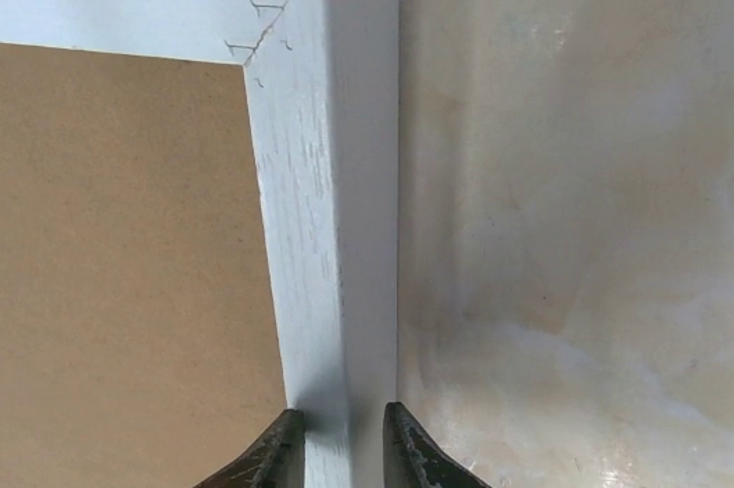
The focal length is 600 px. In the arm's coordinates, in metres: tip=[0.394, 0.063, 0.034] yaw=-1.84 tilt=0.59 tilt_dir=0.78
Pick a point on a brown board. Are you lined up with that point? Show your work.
Brown board: at (21, 246)
Where the gripper would land: (342, 415)
Offset right in the image ≈ -0.144 m
Offset up in the image ≈ 0.004 m
Image right, in the arm's axes = (cos(yaw), sin(yaw)) = (cos(-1.84), sin(-1.84)) = (-0.266, -0.964)
Image up, in the arm's axes = (-sin(yaw), cos(yaw)) = (0.964, -0.266)
Move = offset right × image right + offset up × image up = -0.144 × (-0.266, -0.964) + 0.004 × (0.964, -0.266) = (0.042, 0.138) m
New position = tip + move = (0.394, 0.063) + (0.042, 0.138) = (0.436, 0.201) m
Distance to move = √(0.042² + 0.138²) = 0.144 m
Lined up (within 0.02 m)? 0.144 ≥ 0.02, so no
